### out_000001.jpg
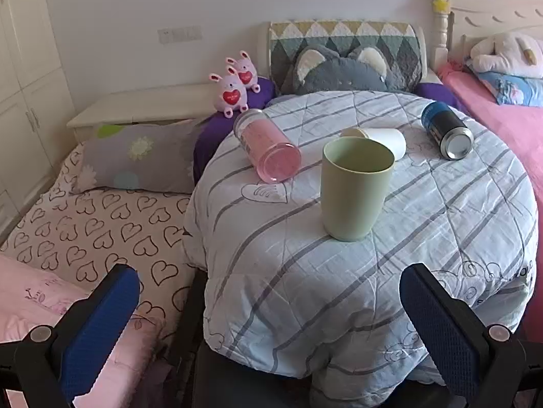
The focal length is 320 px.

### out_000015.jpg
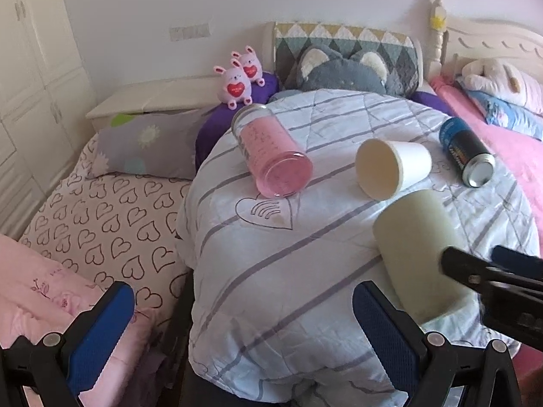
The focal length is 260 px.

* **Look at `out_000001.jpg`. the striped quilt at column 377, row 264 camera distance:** 323 millimetres
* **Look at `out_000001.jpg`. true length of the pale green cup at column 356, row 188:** 122 millimetres
